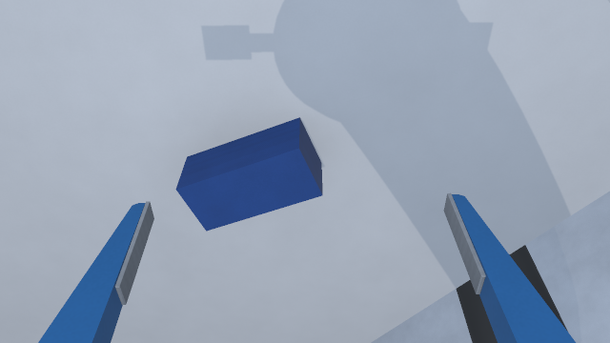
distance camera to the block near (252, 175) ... 266 millimetres
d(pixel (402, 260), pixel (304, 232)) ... 76 millimetres
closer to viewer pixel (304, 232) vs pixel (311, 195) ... Pixel (311, 195)
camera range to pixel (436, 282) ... 365 millimetres
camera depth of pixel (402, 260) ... 351 millimetres
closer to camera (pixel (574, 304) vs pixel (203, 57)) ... Pixel (203, 57)
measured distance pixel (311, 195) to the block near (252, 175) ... 35 millimetres
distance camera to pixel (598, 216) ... 669 millimetres
